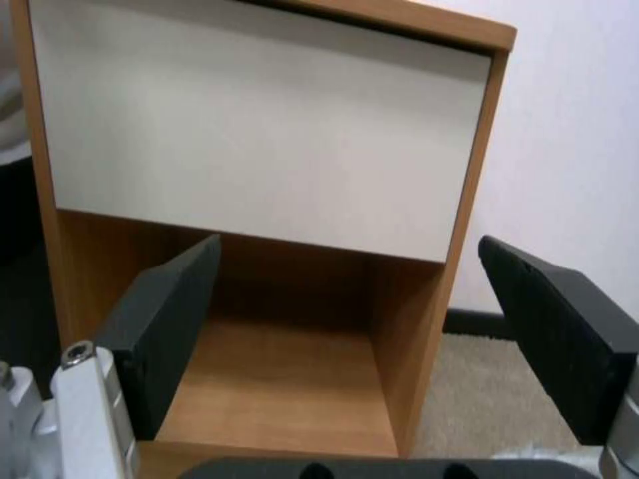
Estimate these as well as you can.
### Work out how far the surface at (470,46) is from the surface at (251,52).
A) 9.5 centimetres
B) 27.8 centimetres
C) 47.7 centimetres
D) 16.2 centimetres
D

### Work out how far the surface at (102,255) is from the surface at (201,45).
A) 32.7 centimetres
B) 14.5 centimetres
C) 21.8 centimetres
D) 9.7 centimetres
C

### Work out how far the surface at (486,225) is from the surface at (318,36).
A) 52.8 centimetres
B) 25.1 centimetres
A

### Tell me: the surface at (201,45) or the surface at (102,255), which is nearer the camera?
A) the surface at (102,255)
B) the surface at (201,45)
B

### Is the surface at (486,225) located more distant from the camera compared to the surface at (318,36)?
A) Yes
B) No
A

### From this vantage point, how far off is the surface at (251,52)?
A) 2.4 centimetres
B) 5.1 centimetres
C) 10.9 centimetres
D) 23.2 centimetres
D

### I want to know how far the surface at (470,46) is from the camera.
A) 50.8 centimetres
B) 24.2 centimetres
B

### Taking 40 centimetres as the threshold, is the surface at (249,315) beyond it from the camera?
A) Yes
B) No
A

